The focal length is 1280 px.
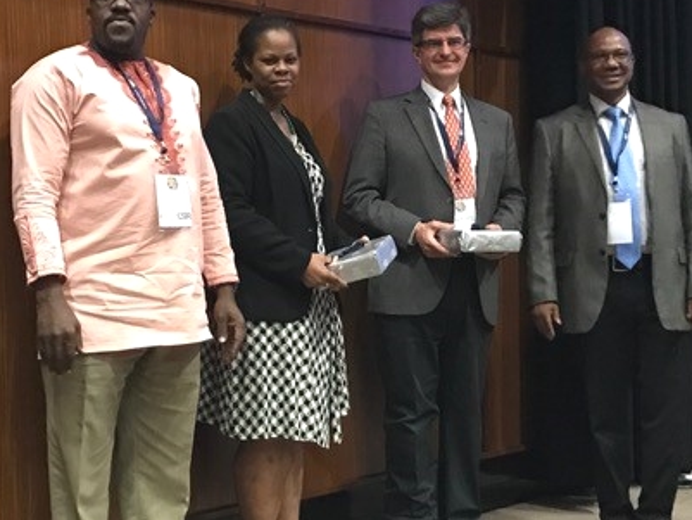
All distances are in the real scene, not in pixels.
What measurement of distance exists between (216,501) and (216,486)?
0.04 meters

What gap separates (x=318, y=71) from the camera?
3.65m

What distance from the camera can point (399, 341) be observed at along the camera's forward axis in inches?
137

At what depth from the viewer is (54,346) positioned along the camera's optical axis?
253cm

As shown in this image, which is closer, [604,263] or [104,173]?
[104,173]

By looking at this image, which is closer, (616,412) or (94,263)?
(94,263)

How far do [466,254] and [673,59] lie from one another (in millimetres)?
1453

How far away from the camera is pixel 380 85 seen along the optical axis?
3.87 metres

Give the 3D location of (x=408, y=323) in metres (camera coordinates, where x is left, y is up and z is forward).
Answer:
(-0.17, -0.17, 3.48)

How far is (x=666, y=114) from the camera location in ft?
12.5

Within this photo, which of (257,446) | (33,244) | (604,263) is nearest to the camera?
(33,244)

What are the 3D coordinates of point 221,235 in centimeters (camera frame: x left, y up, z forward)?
(28, 6, 291)

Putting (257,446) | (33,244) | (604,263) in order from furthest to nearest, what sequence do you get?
(604,263) → (257,446) → (33,244)

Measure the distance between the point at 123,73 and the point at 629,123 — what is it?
1662 mm

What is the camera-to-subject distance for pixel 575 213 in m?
3.73

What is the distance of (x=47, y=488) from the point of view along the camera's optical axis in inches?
113

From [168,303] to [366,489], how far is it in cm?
133

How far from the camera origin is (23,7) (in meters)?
2.81

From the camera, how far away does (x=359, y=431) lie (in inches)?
149

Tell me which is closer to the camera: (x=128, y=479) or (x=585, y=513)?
(x=128, y=479)

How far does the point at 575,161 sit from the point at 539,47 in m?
0.73

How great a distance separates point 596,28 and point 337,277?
171 centimetres

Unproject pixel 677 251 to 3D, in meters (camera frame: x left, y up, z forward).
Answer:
(-0.94, 0.02, 3.68)
